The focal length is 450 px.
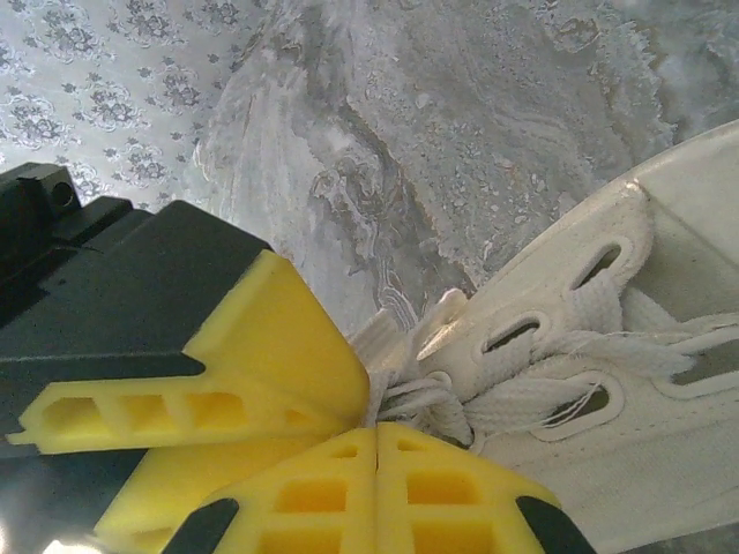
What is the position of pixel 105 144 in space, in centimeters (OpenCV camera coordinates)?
(-34.9, -17.5, 58.8)

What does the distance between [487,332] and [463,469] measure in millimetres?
66

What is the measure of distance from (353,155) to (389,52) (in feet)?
0.252

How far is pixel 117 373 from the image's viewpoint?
7.5 cm

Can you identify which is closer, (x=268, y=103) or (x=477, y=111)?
(x=477, y=111)

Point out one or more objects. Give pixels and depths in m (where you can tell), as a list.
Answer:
- lace strands (520, 404)
- shoe (601, 462): 0.104 m

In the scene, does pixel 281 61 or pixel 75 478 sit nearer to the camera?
pixel 75 478

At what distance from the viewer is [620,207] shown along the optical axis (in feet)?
0.424

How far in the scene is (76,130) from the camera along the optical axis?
22.25 inches

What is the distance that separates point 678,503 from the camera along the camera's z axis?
0.101 m

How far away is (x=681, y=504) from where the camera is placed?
10.1cm

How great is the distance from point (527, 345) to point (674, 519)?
50 mm

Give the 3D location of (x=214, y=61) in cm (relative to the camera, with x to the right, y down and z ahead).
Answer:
(-20.7, -28.5, 59.1)

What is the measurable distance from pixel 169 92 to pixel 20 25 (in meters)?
0.157

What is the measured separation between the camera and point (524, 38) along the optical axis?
0.756 feet

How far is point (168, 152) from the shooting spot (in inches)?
24.78

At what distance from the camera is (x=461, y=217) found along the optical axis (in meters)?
0.232

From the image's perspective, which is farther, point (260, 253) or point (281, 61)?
point (281, 61)
